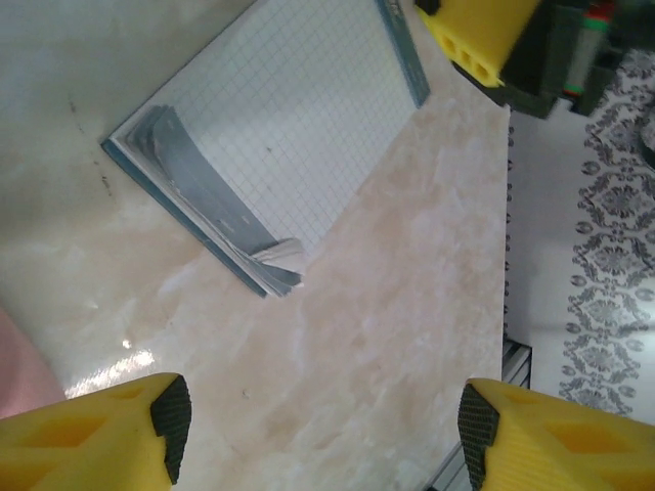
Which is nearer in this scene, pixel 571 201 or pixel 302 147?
pixel 302 147

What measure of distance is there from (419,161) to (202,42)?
152 mm

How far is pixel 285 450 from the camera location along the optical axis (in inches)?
8.66

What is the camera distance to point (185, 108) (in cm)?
14.7

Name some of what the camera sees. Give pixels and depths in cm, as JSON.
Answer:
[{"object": "squared-paper notepad", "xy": [275, 123], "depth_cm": 17.5}]

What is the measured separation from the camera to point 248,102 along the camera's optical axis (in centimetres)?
16.4

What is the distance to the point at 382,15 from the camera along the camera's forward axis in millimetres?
207

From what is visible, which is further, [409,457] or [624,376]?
[624,376]

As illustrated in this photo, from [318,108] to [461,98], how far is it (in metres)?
0.133

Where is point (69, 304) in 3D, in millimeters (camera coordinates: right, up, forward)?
(-84, -18, 133)

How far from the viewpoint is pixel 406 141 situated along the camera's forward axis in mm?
241

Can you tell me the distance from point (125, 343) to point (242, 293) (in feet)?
0.169

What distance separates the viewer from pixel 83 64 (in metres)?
0.123

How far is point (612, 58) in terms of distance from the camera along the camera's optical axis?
0.138 m

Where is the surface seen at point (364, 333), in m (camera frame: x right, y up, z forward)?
(0.027, -0.053, 0.250)

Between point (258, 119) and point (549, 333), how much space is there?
0.439 meters

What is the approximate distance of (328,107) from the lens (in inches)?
7.63

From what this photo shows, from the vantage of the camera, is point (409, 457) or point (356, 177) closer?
point (356, 177)
